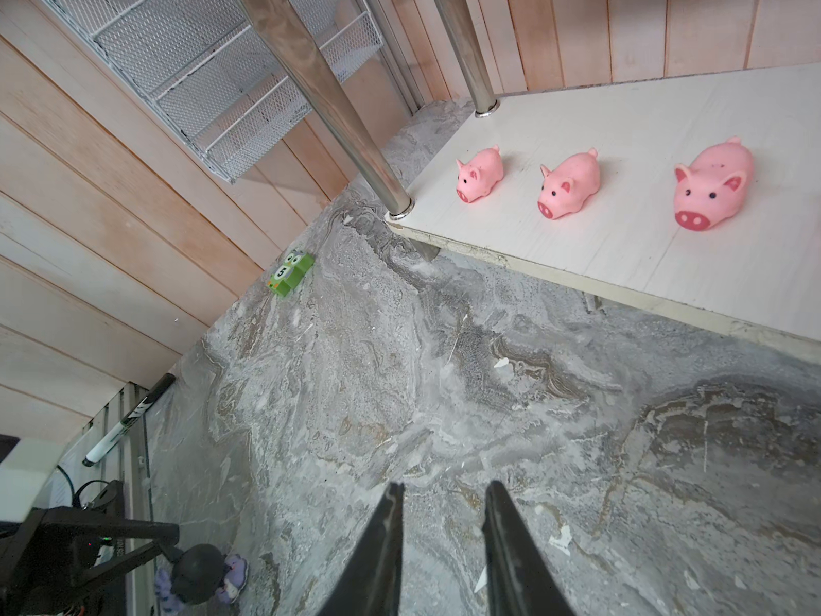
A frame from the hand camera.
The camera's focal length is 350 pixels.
Hand cam up/down from the gripper axis for the figurine @ (x=712, y=183): Up.
the figurine @ (x=712, y=183) approach depth from fingertips: 126 mm.
the figurine @ (x=712, y=183) L/R of the jaws: Right.
